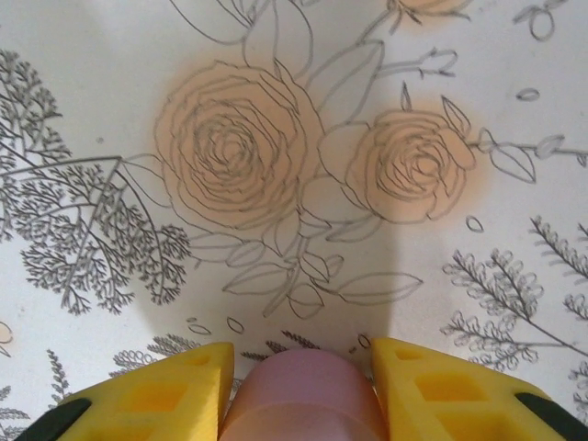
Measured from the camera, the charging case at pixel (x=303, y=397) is 75 mm away.
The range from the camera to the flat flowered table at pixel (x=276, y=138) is 84 mm.
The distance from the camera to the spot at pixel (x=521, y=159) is 79 mm.
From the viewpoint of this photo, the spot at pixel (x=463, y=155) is 81 mm away.
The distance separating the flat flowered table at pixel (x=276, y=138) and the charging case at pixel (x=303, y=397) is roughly 57 mm.
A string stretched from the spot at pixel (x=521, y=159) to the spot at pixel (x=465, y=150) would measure 13 mm.
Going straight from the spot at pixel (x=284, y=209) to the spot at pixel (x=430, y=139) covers 37 mm.
